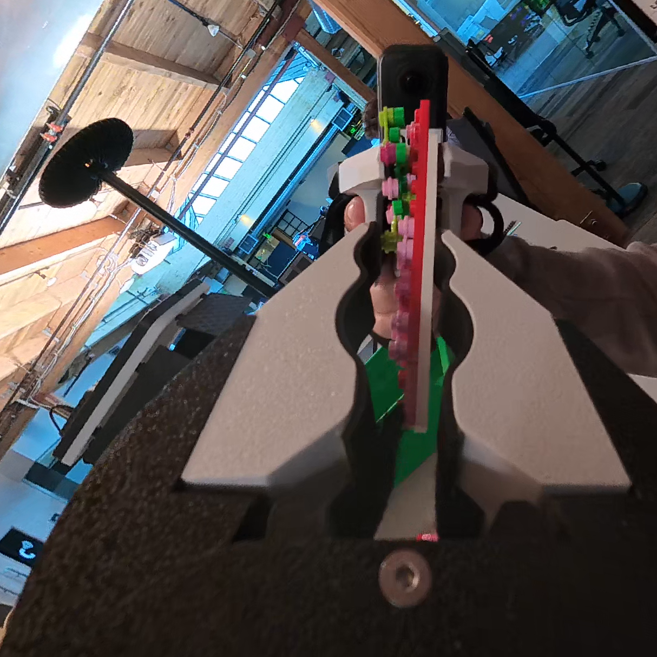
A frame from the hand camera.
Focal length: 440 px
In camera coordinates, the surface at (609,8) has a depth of 3.12 metres.
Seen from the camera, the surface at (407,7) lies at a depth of 4.03 metres.
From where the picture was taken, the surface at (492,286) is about 0.10 metres away.
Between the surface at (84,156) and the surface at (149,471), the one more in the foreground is the surface at (149,471).
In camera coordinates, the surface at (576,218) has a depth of 1.75 metres.
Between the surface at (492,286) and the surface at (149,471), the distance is 0.08 metres.
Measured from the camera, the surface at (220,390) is 0.08 metres away.
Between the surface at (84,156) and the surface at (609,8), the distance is 4.18 metres.
